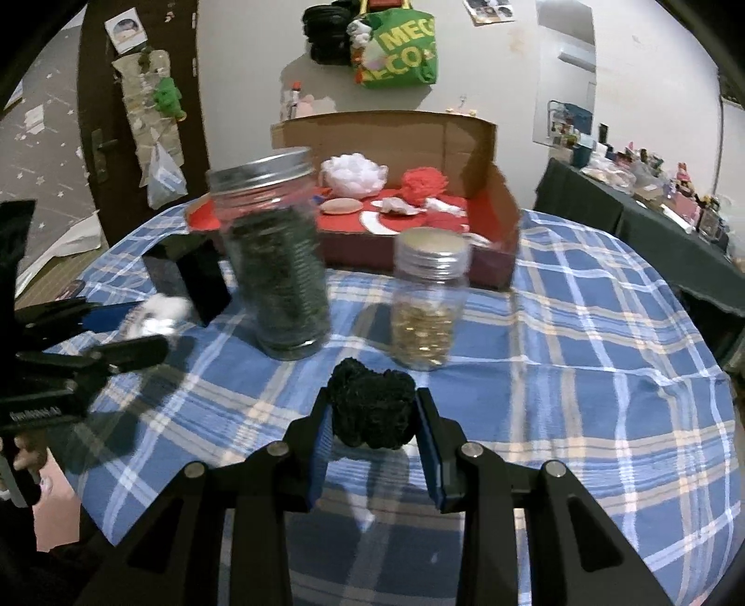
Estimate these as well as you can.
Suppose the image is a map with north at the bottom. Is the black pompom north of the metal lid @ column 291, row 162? yes
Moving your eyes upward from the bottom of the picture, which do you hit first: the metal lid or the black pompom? the black pompom
